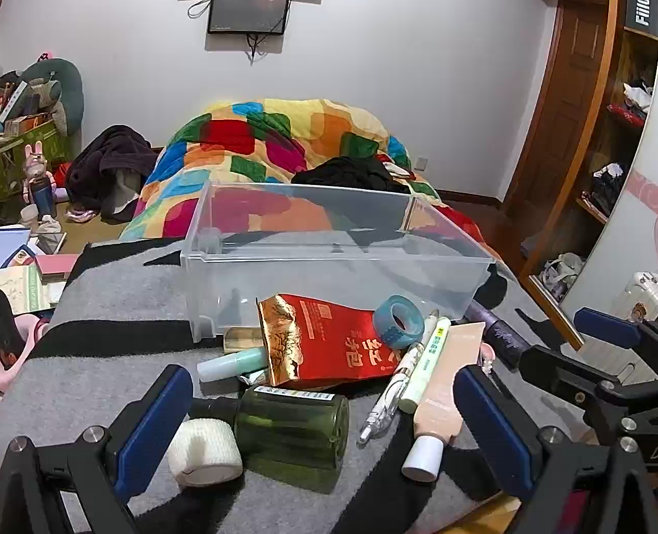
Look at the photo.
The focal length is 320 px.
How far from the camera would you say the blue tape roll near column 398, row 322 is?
24 cm
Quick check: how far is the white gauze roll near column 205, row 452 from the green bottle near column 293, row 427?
4 cm
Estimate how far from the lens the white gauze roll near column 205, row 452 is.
12 cm
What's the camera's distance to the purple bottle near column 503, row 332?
26 cm
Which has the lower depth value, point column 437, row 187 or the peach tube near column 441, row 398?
the peach tube near column 441, row 398
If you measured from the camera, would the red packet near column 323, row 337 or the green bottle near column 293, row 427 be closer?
the green bottle
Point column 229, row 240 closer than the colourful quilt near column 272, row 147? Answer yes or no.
yes
